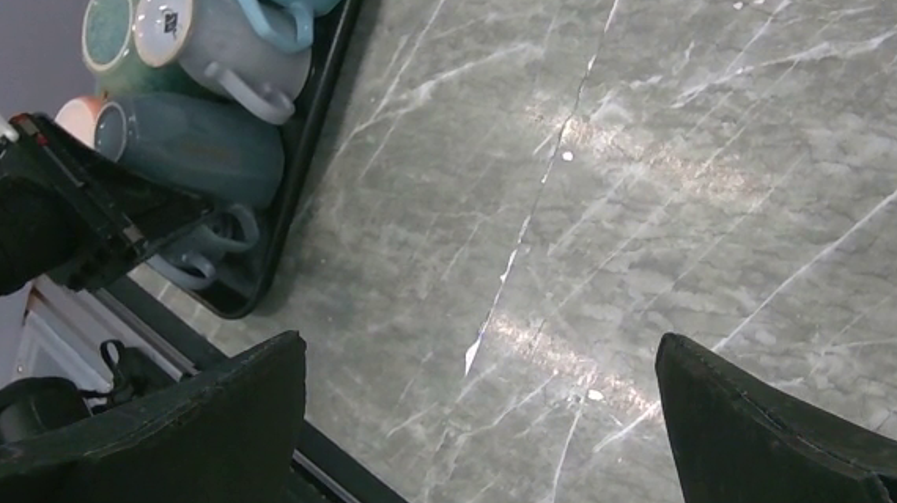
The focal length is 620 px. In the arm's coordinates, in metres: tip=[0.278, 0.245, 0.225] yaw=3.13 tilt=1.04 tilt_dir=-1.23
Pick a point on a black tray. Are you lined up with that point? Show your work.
Black tray: pixel (244, 282)
Where the gripper would land if lowered vertically: (699, 331)
Gap right in the picture ≈ -0.362 m
Gap up in the picture ≈ 0.037 m
Picture right, in the arm's axes = (cos(yaw), sin(yaw)) = (cos(3.13), sin(3.13)) = (-1.000, 0.012)
Picture up, in the arm's axes = (-sin(yaw), cos(yaw)) = (-0.012, -1.000)
Move = gap right * picture right + gap up * picture up = -0.362 * (-1.000, 0.012) + 0.037 * (-0.012, -1.000) = (0.362, -0.041) m
Target = tip + move = (0.278, 0.245) + (0.362, -0.041) = (0.640, 0.204) m
Distance to move = sqrt(0.362^2 + (-0.041)^2) = 0.364 m
Lined up (within 0.02 m)? 0.364 >= 0.02, so no
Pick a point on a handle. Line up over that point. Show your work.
Handle: pixel (273, 106)
Where the gripper would land if lowered vertically: (699, 331)
Gap right in the picture ≈ -0.290 m
Gap up in the picture ≈ 0.163 m
Picture right, in the arm's axes = (cos(yaw), sin(yaw)) = (cos(3.13), sin(3.13)) = (-1.000, 0.012)
Picture up, in the arm's axes = (-sin(yaw), cos(yaw)) = (-0.012, -1.000)
Move = gap right * picture right + gap up * picture up = -0.290 * (-1.000, 0.012) + 0.163 * (-0.012, -1.000) = (0.288, -0.166) m
Target = tip + move = (0.278, 0.245) + (0.288, -0.166) = (0.566, 0.079) m
Distance to move = sqrt(0.288^2 + (-0.166)^2) = 0.332 m
Lined up before moving (within 0.02 m)? 0.332 >= 0.02, so no
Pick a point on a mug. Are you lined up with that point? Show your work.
Mug: pixel (199, 32)
Where the gripper would land if lowered vertically: (699, 331)
Gap right in the picture ≈ -0.300 m
Gap up in the picture ≈ 0.200 m
Picture right, in the arm's axes = (cos(yaw), sin(yaw)) = (cos(3.13), sin(3.13)) = (-1.000, 0.012)
Picture up, in the arm's axes = (-sin(yaw), cos(yaw)) = (-0.012, -1.000)
Move = gap right * picture right + gap up * picture up = -0.300 * (-1.000, 0.012) + 0.200 * (-0.012, -1.000) = (0.298, -0.204) m
Target = tip + move = (0.278, 0.245) + (0.298, -0.204) = (0.576, 0.041) m
Distance to move = sqrt(0.298^2 + (-0.204)^2) = 0.361 m
Lined up (within 0.02 m)? 0.361 >= 0.02, so no
